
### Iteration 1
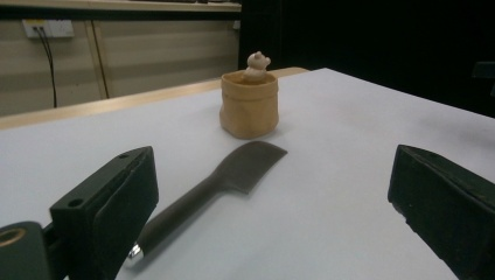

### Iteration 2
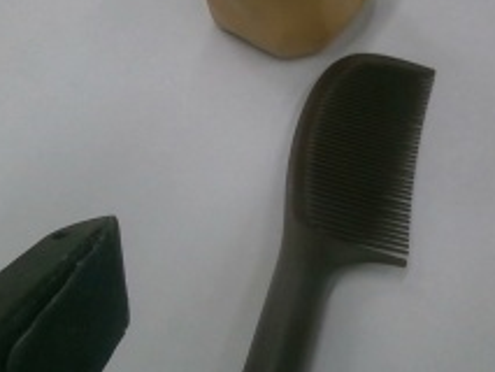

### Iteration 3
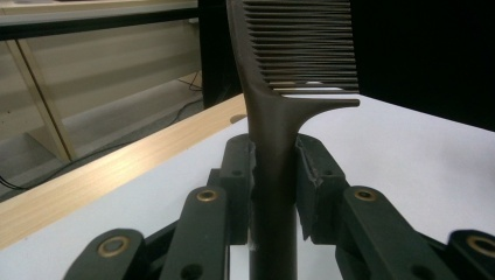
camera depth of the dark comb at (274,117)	8.2 centimetres
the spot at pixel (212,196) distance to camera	6.9 centimetres
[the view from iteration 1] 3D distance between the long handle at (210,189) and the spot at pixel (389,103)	45.0 centimetres
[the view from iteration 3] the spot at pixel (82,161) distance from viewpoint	133.4 centimetres
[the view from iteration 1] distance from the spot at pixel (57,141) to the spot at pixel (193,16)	102.5 centimetres
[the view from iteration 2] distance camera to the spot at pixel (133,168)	21.5 centimetres
